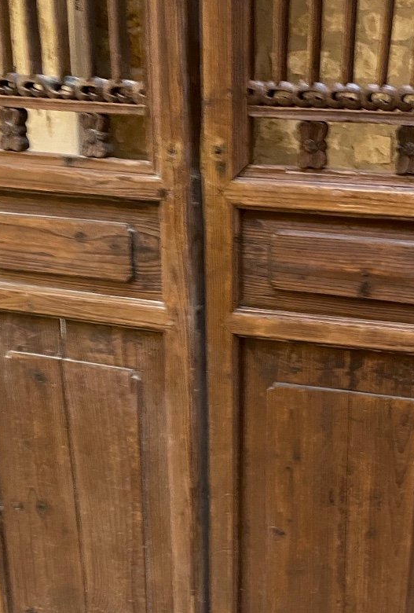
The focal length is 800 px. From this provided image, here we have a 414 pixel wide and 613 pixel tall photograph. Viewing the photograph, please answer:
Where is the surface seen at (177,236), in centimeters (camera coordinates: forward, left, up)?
(116, 4, 10)

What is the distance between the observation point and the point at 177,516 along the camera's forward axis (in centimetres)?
130

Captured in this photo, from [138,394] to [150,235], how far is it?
0.86ft

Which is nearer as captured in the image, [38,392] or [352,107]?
[352,107]

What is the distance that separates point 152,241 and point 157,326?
0.13m

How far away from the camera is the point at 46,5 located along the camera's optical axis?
7.68 ft

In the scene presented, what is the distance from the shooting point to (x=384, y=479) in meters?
1.20

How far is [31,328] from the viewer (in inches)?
51.5

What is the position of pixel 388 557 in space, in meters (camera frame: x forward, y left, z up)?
(1.24, -0.29, -0.40)

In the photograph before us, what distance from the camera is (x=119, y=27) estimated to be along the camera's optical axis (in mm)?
1133

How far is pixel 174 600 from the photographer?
1.35 meters

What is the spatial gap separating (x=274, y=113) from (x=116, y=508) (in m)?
0.70

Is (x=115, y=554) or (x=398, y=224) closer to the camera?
(x=398, y=224)

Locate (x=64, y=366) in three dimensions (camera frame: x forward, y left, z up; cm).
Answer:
(130, 23, -10)

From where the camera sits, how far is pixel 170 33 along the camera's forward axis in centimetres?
109

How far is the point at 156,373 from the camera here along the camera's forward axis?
1.25 metres

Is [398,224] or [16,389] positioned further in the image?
[16,389]

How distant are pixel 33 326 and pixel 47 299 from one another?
0.07 metres

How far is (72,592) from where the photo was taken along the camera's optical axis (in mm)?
1431

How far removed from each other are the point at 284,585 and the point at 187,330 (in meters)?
0.47

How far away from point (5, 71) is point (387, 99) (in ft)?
1.84
